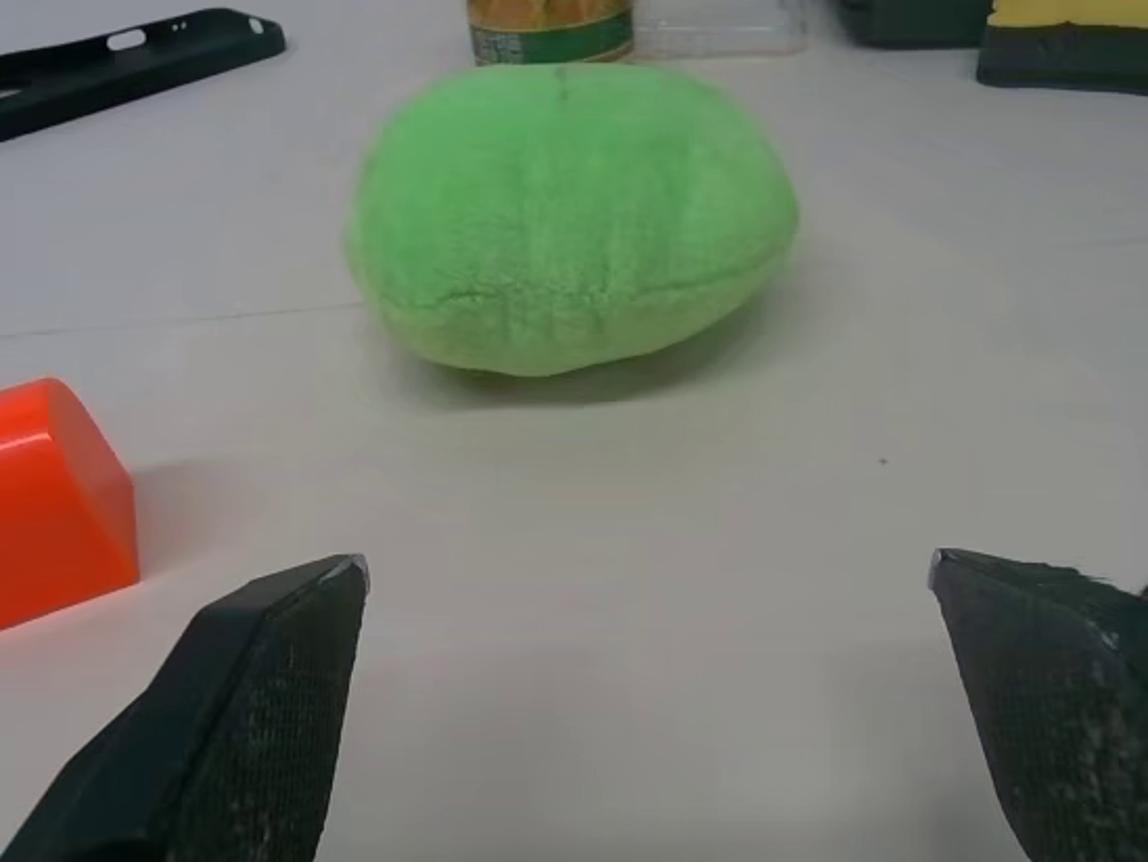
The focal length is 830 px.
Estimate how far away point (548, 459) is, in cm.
16.6
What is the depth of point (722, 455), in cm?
16.4
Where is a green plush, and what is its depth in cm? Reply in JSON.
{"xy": [569, 216], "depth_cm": 15.1}
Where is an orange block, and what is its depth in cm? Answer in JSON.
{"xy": [15, 507], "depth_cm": 13.4}
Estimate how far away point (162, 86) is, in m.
0.35
